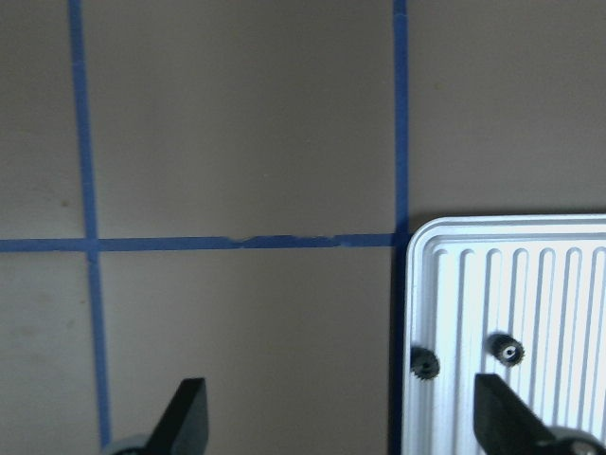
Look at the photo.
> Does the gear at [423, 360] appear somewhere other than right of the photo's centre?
No
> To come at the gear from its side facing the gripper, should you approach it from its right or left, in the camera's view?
Left
